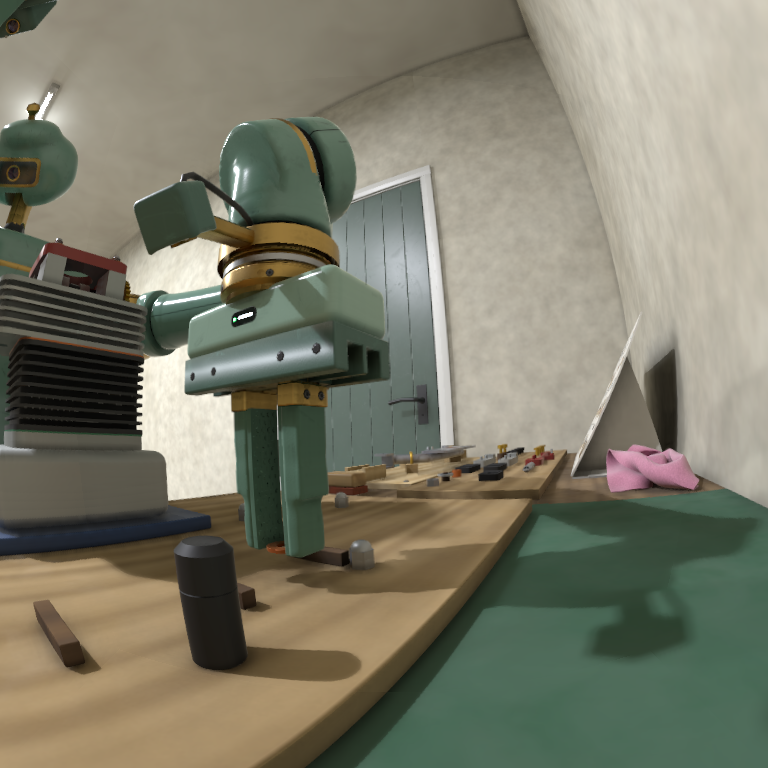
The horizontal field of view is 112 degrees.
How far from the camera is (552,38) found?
0.815m

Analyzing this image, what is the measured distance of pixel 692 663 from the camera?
8.2 centimetres

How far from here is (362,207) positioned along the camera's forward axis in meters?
1.716

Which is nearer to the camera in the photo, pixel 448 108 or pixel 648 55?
pixel 648 55

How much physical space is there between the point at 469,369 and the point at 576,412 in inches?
16.30

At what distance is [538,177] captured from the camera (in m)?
1.314

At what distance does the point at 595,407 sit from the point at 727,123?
3.618ft

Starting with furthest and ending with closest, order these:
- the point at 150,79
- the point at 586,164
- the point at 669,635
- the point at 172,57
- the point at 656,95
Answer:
the point at 150,79 → the point at 172,57 → the point at 586,164 → the point at 656,95 → the point at 669,635

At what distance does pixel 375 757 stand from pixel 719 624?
14.2cm

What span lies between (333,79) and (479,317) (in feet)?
5.263

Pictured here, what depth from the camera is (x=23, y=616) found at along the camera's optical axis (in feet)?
0.302

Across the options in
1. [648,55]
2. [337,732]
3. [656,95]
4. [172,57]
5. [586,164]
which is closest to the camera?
[337,732]

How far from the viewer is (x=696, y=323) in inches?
16.46

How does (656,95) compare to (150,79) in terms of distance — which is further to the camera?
(150,79)

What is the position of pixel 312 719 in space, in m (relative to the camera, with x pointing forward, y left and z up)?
(0.076, 0.019, -0.088)

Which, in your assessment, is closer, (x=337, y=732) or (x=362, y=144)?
(x=337, y=732)

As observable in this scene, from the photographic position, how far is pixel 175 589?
0.160 meters

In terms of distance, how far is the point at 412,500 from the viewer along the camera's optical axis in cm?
44.3

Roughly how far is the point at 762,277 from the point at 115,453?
1.793 ft

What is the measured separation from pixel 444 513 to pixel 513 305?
113.5cm

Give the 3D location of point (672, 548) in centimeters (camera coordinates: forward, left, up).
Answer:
(19.6, -19.2, -11.0)

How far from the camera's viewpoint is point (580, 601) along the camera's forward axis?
15.8 centimetres

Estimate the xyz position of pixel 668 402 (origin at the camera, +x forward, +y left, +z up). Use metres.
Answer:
(0.642, -0.569, -0.037)
